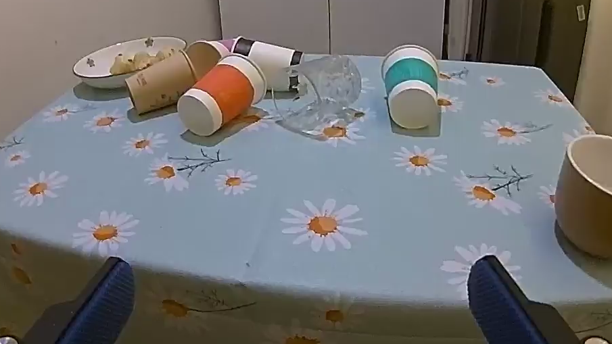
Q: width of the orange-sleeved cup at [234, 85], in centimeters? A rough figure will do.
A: Maybe 6 centimeters.
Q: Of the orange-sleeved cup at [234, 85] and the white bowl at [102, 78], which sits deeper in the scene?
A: The white bowl is the more distant one.
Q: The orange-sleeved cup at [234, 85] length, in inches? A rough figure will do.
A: It's 4 inches long.
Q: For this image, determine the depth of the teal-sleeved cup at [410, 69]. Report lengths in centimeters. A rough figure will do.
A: Depth: 46 centimeters.
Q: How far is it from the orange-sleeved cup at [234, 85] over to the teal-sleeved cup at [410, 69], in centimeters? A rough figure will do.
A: About 20 centimeters apart.
